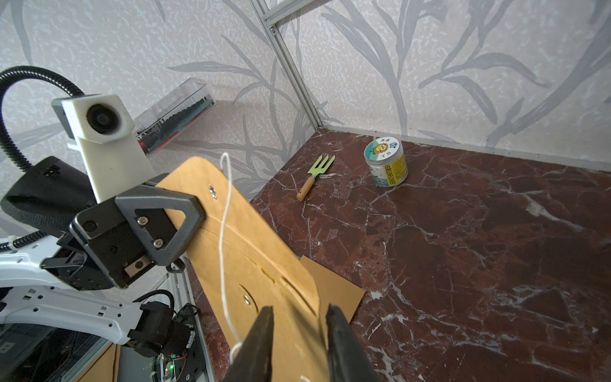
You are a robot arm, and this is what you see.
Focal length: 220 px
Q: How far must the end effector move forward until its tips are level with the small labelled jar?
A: About 0.396m.
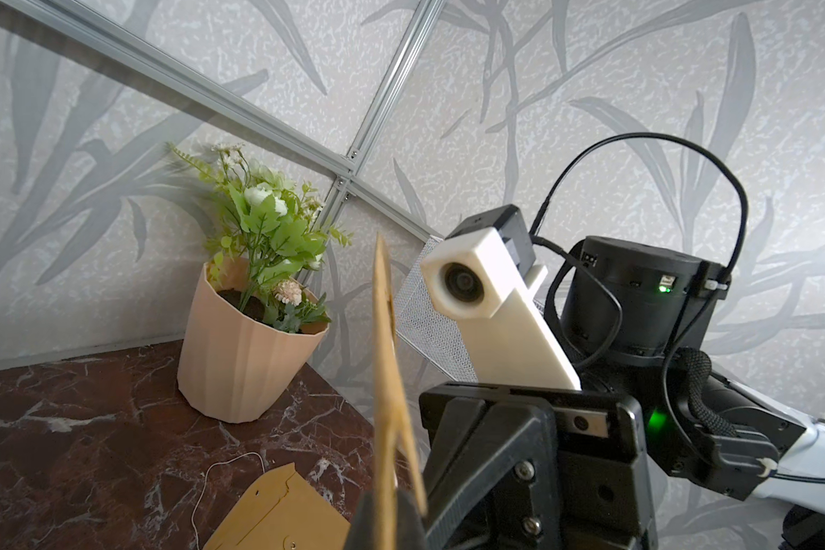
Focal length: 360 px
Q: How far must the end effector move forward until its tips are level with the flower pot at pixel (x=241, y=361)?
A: About 0.341m.
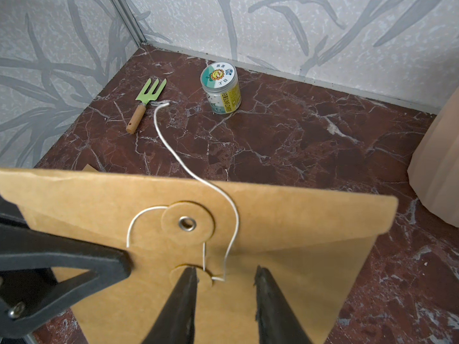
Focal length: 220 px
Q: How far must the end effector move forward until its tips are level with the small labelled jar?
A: About 0.445m.
